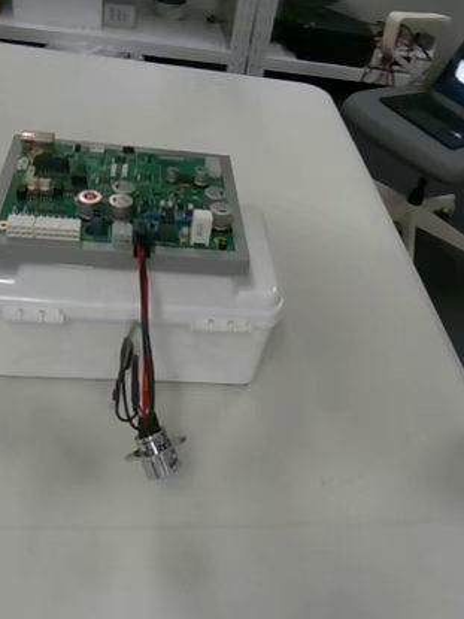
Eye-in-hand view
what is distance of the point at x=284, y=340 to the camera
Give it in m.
Approximately 0.599 m.
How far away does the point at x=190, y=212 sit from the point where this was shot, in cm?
Approximately 46.8 cm.
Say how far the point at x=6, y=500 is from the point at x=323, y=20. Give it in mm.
Approximately 2935 mm.
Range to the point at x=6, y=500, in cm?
Approximately 42.2 cm.
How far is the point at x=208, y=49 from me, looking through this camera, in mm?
Approximately 2836 mm.
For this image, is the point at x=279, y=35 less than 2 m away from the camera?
No.
